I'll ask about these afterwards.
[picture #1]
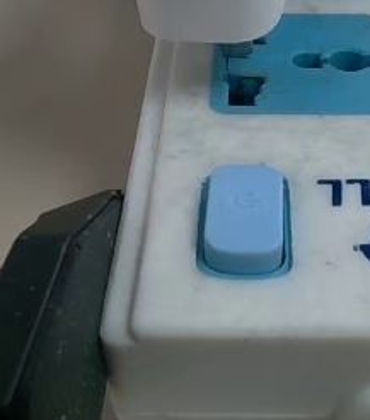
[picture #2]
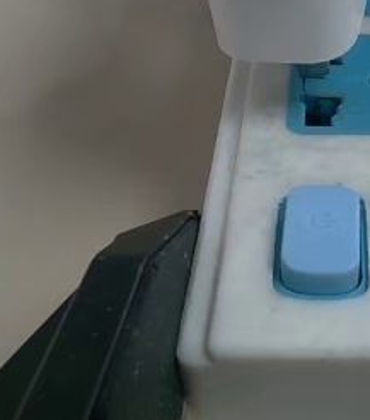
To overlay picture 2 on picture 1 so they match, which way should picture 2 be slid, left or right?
Left
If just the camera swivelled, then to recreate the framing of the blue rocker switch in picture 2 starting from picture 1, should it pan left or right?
Left
